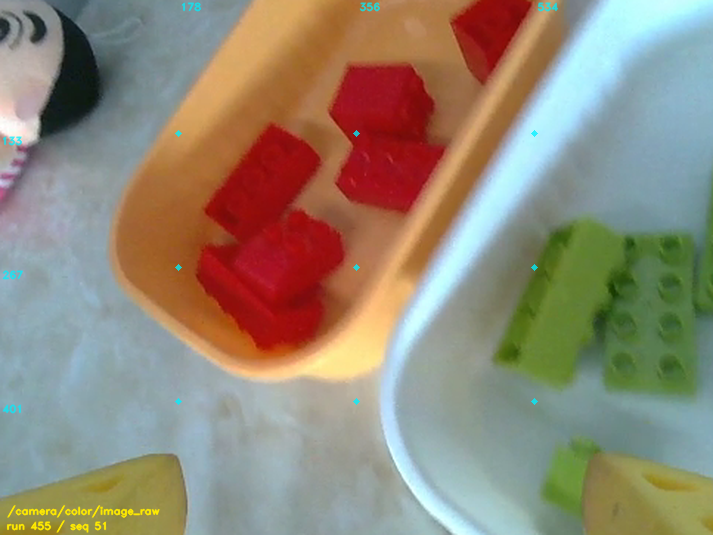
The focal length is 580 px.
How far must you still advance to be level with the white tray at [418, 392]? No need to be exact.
10 cm
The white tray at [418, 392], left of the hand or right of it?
Right
